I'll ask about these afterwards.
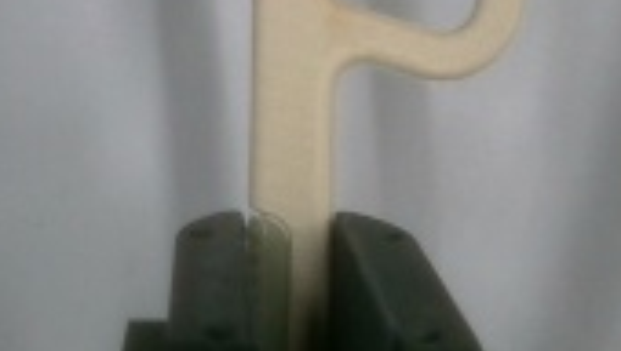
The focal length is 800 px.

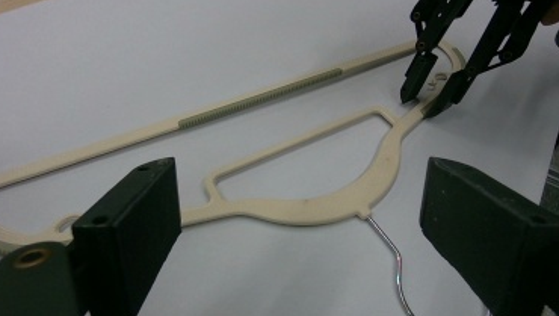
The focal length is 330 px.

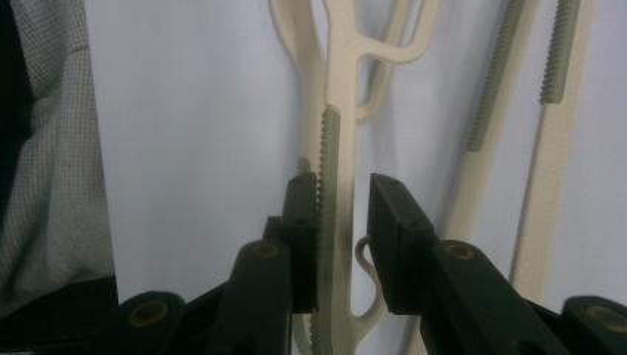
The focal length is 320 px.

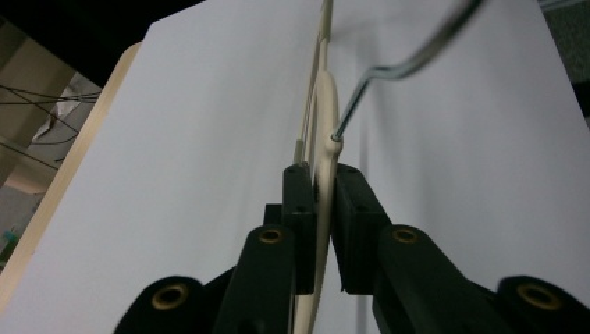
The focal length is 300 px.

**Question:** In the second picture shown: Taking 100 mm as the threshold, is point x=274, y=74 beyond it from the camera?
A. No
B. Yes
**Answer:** B.

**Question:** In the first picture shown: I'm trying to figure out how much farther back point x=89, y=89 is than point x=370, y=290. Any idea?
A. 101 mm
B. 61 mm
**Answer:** B.

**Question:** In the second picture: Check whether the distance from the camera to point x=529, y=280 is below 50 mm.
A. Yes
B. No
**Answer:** B.

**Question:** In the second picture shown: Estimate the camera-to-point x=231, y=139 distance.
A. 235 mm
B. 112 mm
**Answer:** A.

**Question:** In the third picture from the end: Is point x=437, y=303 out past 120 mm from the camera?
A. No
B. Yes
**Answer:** B.

